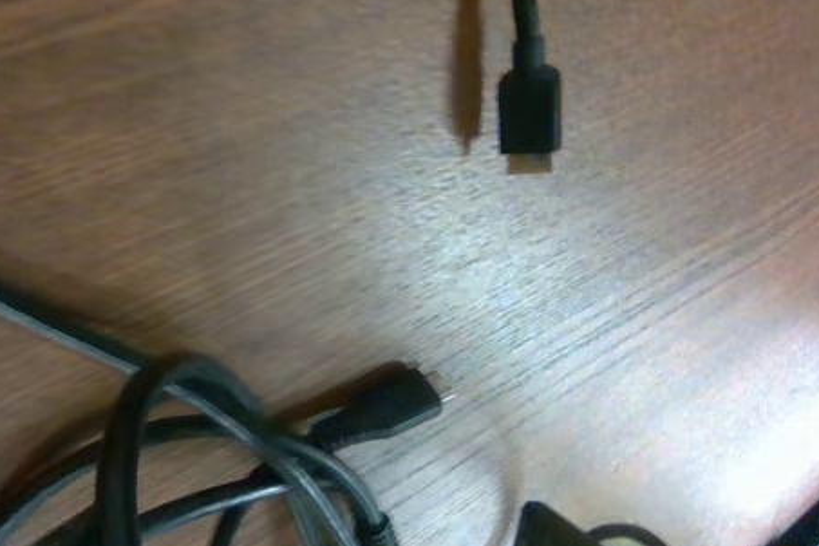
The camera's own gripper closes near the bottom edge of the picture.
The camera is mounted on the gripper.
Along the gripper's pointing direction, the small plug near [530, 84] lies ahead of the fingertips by 3.3in.
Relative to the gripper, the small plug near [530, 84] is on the right.
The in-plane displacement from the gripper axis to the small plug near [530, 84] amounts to 1.9in to the right and 2.4in up.
